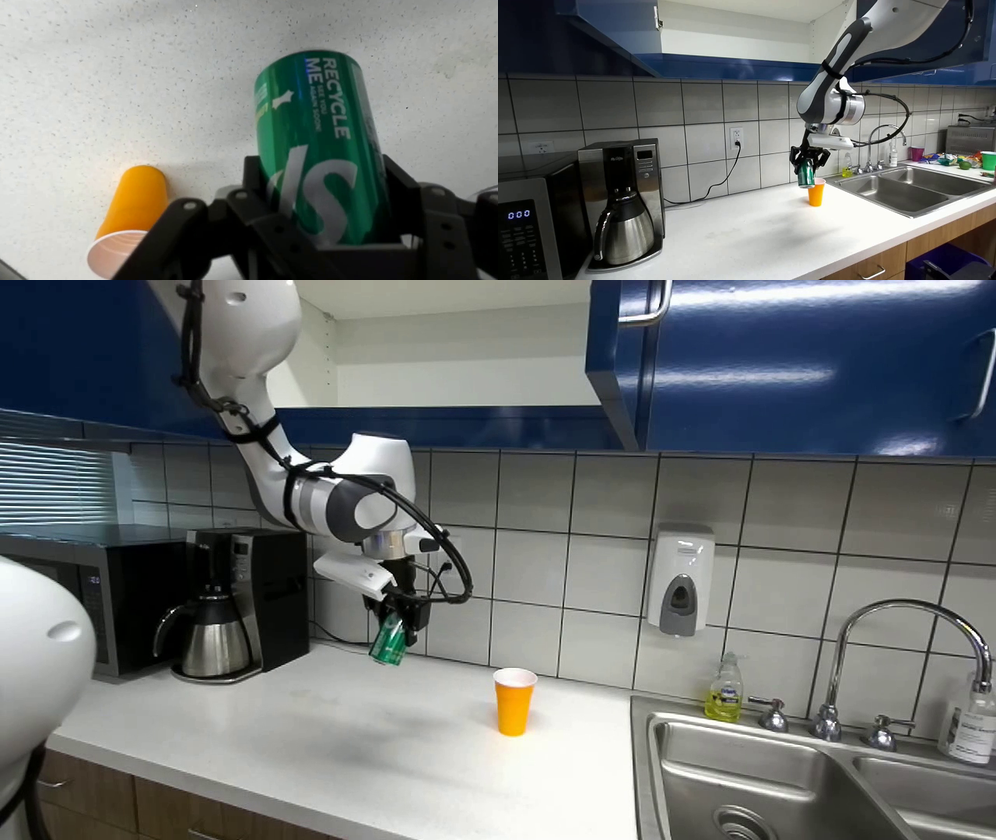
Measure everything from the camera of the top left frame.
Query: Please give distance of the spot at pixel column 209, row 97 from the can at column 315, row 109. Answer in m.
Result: About 0.259 metres
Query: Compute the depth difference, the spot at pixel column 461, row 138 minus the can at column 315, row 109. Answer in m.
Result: About 0.352 metres
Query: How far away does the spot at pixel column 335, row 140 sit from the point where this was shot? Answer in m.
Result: About 0.131 metres
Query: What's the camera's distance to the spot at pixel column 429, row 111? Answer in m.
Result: About 0.447 metres
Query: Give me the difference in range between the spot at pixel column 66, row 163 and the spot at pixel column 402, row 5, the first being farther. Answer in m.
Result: About 0.053 metres
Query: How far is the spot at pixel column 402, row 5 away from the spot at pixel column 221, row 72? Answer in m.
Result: About 0.211 metres
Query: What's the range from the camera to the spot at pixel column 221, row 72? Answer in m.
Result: About 0.368 metres
